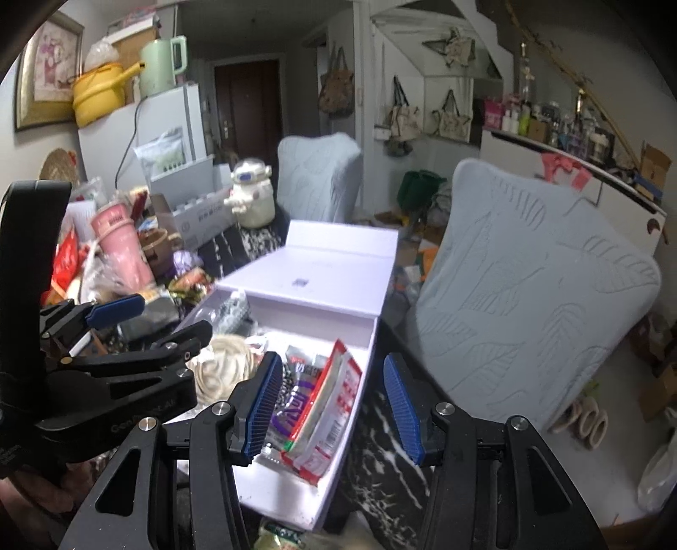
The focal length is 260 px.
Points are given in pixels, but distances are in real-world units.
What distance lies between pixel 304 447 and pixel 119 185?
103.6 centimetres

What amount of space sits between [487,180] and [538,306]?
24.3 centimetres

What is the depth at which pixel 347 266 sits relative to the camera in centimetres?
41.2

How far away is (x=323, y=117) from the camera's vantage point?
2415mm

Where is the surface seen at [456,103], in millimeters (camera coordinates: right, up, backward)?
(1093, 1640, -1692)

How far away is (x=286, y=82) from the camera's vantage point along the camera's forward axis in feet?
8.968

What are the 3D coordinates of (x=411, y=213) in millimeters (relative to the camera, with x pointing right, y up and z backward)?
(630, 605, -1973)

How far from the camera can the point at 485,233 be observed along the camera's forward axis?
0.413m

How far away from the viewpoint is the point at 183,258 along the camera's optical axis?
0.433 meters

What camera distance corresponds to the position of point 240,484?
0.179m

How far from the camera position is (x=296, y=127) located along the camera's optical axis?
9.801 feet

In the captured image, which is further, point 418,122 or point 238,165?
point 418,122

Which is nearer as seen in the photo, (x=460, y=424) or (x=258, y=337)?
(x=460, y=424)

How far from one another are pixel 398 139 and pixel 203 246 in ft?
5.567

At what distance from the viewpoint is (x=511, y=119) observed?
0.966 metres

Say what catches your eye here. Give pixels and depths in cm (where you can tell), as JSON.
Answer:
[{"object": "red-and-white snack packet", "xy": [339, 406], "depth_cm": 22.4}, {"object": "box", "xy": [364, 368]}]

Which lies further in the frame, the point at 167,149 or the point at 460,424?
the point at 167,149

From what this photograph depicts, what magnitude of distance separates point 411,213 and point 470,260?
168.1 cm
